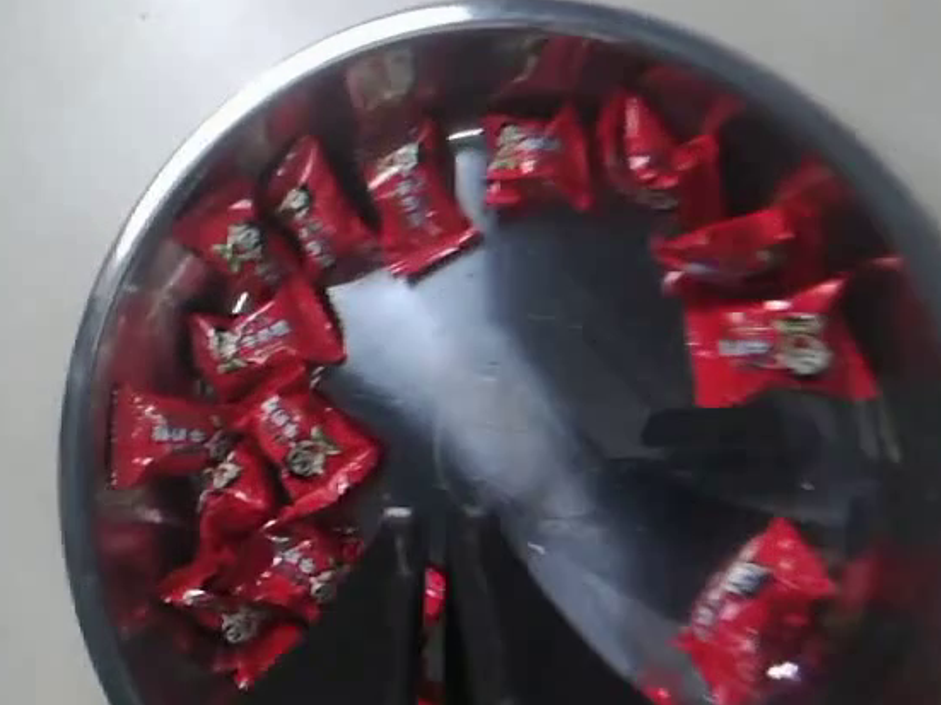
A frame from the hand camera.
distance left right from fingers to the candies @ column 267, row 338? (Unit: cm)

5.0 centimetres left

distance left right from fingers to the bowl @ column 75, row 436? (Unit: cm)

10.0 centimetres left

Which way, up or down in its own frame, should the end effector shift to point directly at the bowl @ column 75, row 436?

down

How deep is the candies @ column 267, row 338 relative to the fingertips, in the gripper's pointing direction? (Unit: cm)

approx. 13.2 centimetres

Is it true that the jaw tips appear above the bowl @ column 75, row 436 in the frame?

no

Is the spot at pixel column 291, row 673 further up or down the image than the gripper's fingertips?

down

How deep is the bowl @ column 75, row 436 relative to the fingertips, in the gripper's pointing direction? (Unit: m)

approx. 0.112 metres

